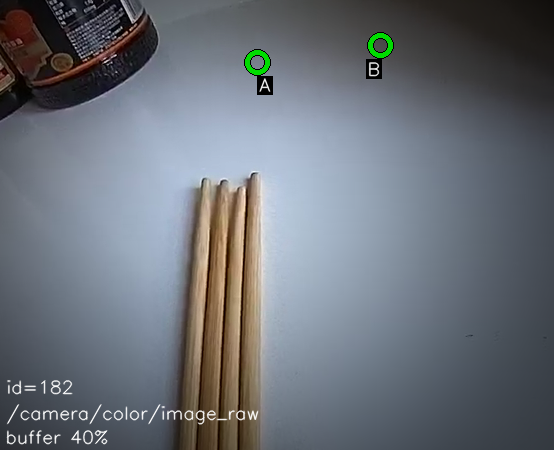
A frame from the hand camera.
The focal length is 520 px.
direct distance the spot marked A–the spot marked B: 73 mm
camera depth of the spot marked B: 295 mm
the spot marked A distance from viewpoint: 310 mm
